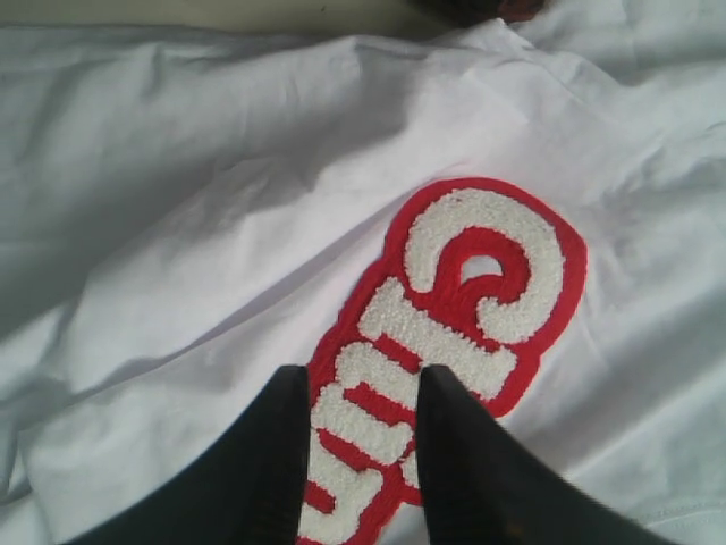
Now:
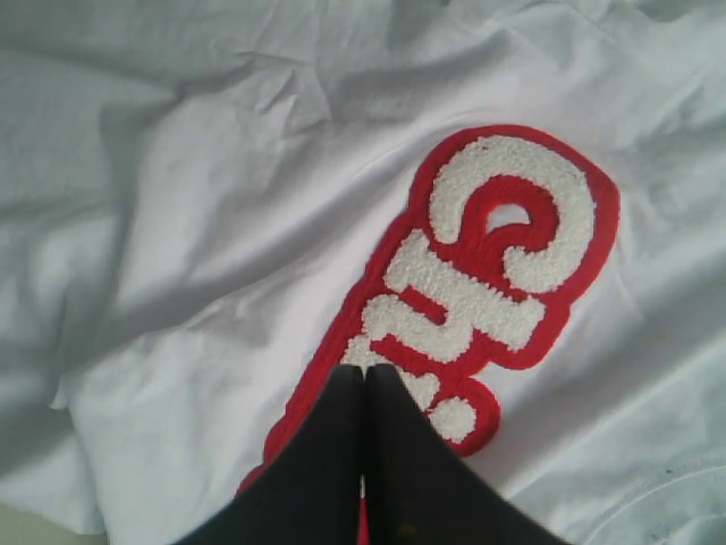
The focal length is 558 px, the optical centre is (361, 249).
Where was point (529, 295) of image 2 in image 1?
[501, 346]
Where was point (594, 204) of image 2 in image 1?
[563, 258]
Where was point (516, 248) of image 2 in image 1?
[489, 299]
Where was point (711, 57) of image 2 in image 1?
[673, 121]
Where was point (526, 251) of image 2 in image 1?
[499, 302]
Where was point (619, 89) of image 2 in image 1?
[587, 147]
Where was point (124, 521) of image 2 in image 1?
out of view
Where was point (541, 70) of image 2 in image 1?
[513, 127]
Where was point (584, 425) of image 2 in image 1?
hidden
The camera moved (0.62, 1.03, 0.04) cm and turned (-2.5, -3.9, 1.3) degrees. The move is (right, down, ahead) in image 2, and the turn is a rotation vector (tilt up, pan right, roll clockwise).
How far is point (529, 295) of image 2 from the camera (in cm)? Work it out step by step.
Match in image 1: (501, 346)
Lens distortion: small
Without the rotation = (501, 346) rotated by (2.5, 3.9, -1.3) degrees = (543, 319)
Shift in y = 319 - 295 = 24 px
Pixels from centre = 319 - 249 = 70 px
Depth = (focal length * move down - pixels from centre * move ahead) / shift = (558 * 1.03 - 70 * 0.04) / 24 = (574.74 - 2.8) / 24 = 571.94 / 24 = 23.8 cm
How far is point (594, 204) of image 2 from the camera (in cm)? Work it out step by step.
Match in image 1: (563, 258)
Lens distortion: small
Without the rotation = (563, 258) rotated by (2.5, 3.9, -1.3) degrees = (607, 228)
Shift in y = 228 - 204 = 24 px
Pixels from centre = 228 - 249 = -21 px
Depth = (focal length * move down - pixels from centre * move ahead) / shift = (558 * 1.03 - (-21) * 0.04) / 24 = (574.74 - (-0.84)) / 24 = 575.58 / 24 = 24.0 cm
